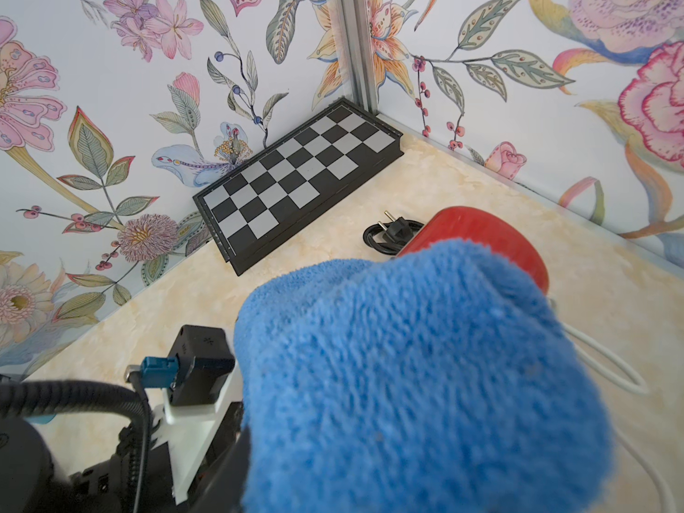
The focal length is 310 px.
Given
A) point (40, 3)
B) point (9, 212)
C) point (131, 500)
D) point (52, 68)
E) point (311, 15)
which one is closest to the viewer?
point (131, 500)

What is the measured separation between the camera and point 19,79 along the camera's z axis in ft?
0.979

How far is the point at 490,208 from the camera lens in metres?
0.424

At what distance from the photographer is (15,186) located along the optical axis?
1.130 feet

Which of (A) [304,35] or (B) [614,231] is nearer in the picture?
(B) [614,231]

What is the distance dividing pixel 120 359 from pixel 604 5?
2.097 ft

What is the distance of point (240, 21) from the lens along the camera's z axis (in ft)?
1.305

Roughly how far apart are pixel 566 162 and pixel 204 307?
1.633ft

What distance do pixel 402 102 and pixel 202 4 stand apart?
334 mm

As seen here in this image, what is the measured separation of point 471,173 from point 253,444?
47.1cm

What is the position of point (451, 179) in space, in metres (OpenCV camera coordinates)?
(0.159, -0.107, 0.462)

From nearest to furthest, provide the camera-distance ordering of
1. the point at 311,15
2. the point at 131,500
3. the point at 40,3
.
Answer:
the point at 131,500, the point at 40,3, the point at 311,15

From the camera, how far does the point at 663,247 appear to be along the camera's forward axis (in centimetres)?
36.5

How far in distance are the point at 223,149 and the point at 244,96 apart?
85mm

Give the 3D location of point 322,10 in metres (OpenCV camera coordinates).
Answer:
(-0.031, -0.355, 0.459)

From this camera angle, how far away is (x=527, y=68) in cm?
35.0

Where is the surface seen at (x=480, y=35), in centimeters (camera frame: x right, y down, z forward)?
(16.4, -24.5, 36.5)

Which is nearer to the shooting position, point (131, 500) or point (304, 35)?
point (131, 500)

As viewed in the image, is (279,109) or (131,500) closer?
(131,500)

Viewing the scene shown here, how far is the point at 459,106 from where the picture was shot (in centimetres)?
45.4

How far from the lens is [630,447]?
0.278 metres

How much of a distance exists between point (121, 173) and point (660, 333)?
64.1cm

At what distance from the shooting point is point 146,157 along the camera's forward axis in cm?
41.9
